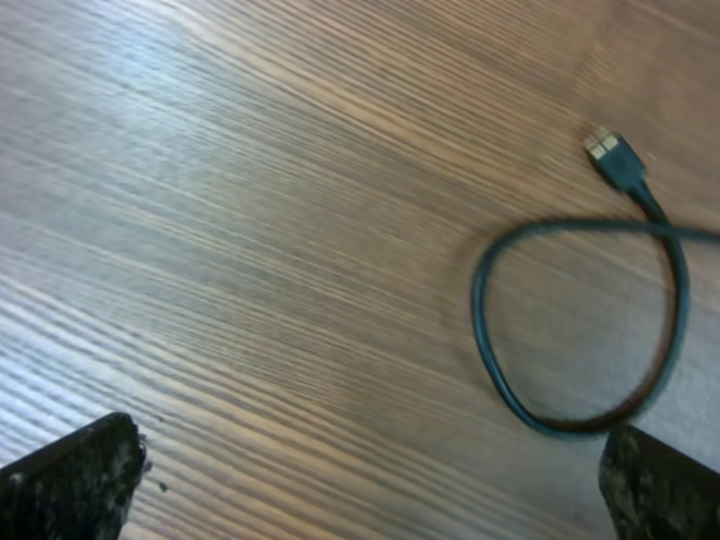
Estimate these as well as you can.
**Who's closer to the camera, the spot at pixel (122,503) or the spot at pixel (468,60)? Use a full sentence.**
Between the spot at pixel (468,60) and the spot at pixel (122,503), the nearer to the camera turns out to be the spot at pixel (122,503).

**what is distance of the spot at pixel (323,378) to the camera
Give it in metres. Use a full sentence.**
Along the camera's viewing axis, the spot at pixel (323,378) is 0.222 m out.

**How far back from the lens is the spot at pixel (452,489)? Give it in metres. Tell me briefly.**
The depth of the spot at pixel (452,489) is 0.230 m.

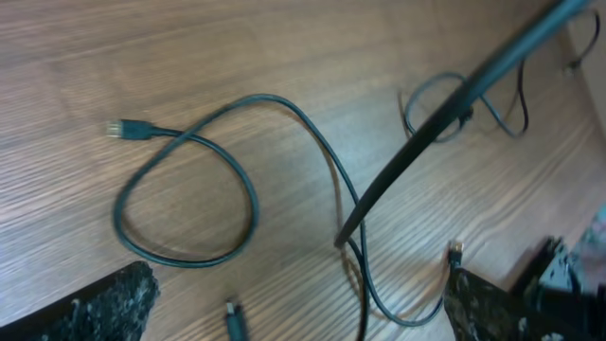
**Who's closer to the camera, the spot at pixel (133,97) or the spot at pixel (318,92)? Use a full sentence.**
Between the spot at pixel (318,92) and the spot at pixel (133,97), the nearer to the camera turns out to be the spot at pixel (133,97).

**what is distance of the spot at pixel (175,293) to the camera
Give it in metres. Use a full sentence.**
Along the camera's viewing axis, the spot at pixel (175,293) is 0.238 m out.

**How far back from the lens is the spot at pixel (169,24)? Give it in metres. Tell me briefly.**
The depth of the spot at pixel (169,24) is 0.265 m.

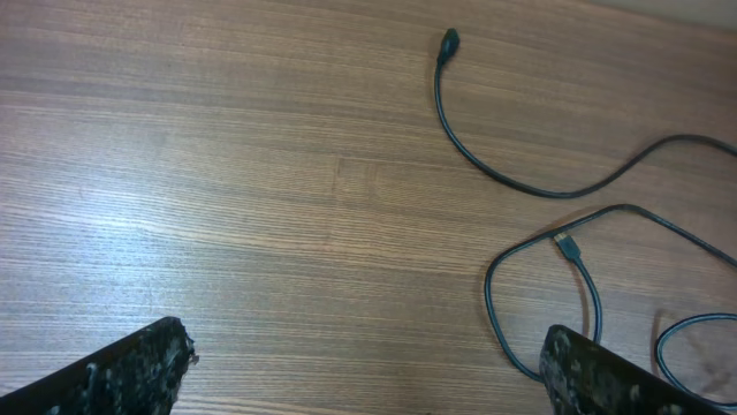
**Who's closer to the camera, the spot at pixel (643,70) or the spot at pixel (396,250)? Use a full sentence.**
Between the spot at pixel (396,250) and the spot at pixel (643,70), the nearer to the camera turns out to be the spot at pixel (396,250).

**what is distance of the spot at pixel (574,78) to the camera
Give it in metres. Use a full sentence.**
Along the camera's viewing axis, the spot at pixel (574,78) is 0.452 m out.

**How far back from the lens is the spot at pixel (217,185)? Give it in metres. Tell me briefly.**
The depth of the spot at pixel (217,185) is 0.343 m.

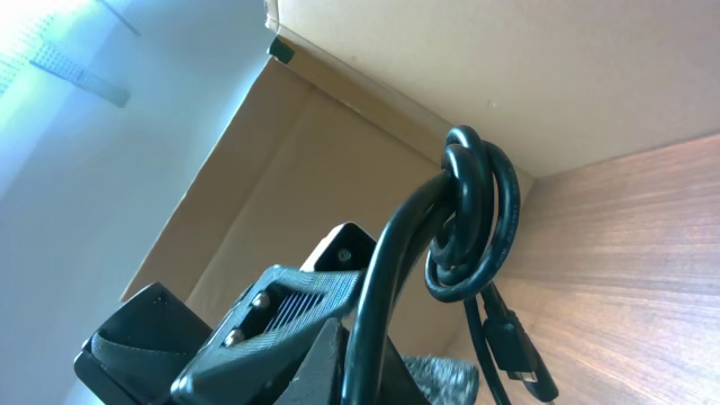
**Who's closer to the camera, the spot at pixel (628,230) or the spot at pixel (225,61)? Use a full sentence.**
Between the spot at pixel (225,61) and the spot at pixel (628,230), the nearer to the camera turns out to be the spot at pixel (628,230).

**what is distance of the spot at pixel (115,118) to the camera
Give it in metres. Use a full sentence.**
Along the camera's viewing axis, the spot at pixel (115,118) is 2.243 m out.

**How far back from the lens is the spot at pixel (313,173)? Give it in metres. Tell me briefly.**
The depth of the spot at pixel (313,173) is 0.907 m.

